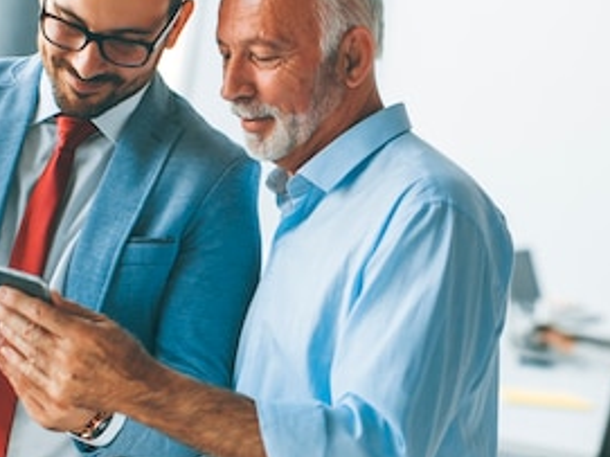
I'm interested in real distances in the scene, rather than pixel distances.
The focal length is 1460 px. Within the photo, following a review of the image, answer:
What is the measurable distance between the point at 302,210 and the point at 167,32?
1.01 feet

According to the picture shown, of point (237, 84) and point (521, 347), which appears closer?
point (237, 84)

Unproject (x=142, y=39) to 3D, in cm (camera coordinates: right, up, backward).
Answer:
(-22, 25, -195)

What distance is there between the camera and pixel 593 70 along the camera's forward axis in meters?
8.47

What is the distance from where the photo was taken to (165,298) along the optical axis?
2005mm

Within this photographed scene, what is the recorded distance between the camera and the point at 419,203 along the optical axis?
1787 millimetres

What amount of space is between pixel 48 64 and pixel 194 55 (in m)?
2.88

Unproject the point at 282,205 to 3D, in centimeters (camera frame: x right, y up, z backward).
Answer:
(-3, 3, -209)

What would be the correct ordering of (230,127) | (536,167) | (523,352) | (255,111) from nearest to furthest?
(255,111)
(230,127)
(523,352)
(536,167)

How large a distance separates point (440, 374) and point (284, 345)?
0.91ft

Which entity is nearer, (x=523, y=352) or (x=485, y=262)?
(x=485, y=262)

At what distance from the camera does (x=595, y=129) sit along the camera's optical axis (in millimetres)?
8467

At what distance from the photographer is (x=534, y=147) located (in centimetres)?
862

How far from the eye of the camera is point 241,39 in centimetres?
202

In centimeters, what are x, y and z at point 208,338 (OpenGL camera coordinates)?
(-13, -15, -200)

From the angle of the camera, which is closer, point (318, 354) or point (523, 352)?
point (318, 354)

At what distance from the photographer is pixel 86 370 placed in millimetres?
1701

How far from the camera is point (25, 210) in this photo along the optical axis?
2.05m

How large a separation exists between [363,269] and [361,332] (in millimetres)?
101

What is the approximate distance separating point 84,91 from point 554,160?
269 inches

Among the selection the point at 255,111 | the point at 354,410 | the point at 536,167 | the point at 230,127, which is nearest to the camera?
the point at 354,410

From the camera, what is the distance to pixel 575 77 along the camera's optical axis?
8515mm

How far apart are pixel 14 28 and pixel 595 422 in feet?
7.32
